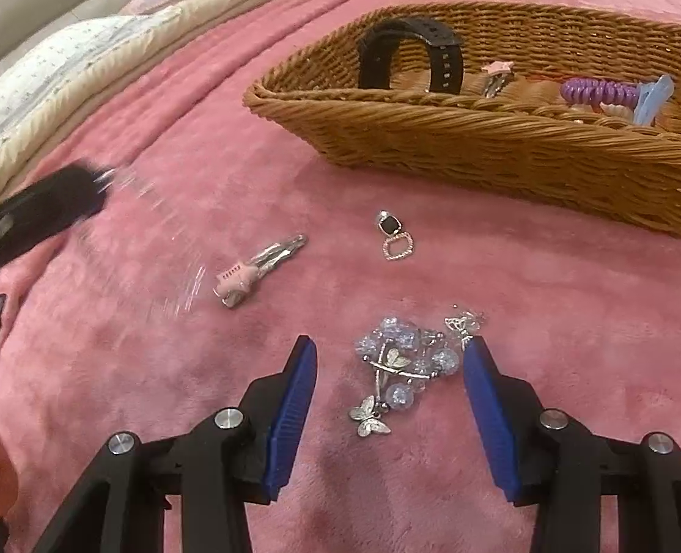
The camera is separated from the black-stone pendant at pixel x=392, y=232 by 18 cm.
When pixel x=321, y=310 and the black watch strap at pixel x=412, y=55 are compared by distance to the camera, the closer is pixel x=321, y=310.
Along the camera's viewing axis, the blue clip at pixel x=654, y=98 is 12 cm out.
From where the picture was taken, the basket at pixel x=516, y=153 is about 13 cm away.
